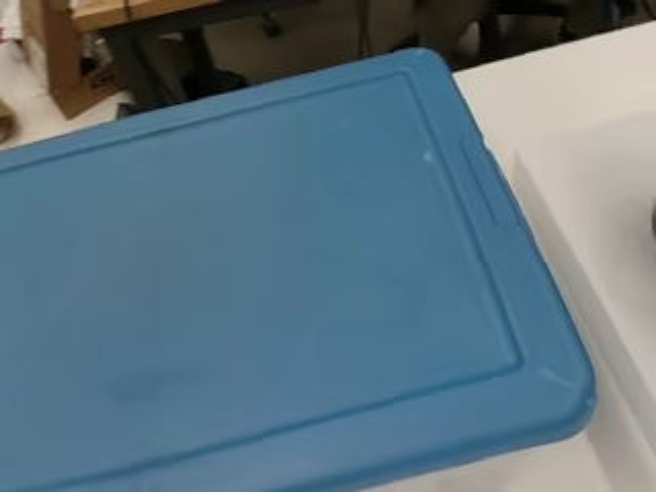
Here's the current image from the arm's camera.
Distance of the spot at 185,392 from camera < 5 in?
Nope.

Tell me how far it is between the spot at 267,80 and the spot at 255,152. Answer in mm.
1790 mm.

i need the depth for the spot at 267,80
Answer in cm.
212.3 cm.

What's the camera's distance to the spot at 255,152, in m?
0.413 m.

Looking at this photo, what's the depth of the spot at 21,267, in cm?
38.9 cm.

